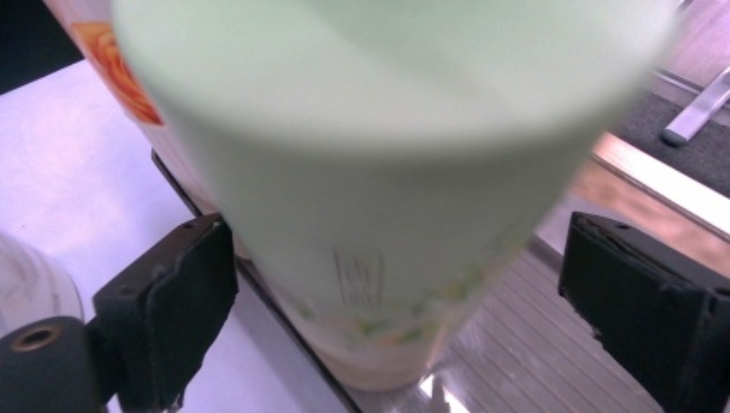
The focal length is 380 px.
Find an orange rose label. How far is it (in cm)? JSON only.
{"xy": [95, 38], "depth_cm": 10.2}
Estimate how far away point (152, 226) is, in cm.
24.5
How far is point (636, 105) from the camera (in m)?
1.186
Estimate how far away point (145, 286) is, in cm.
6.1
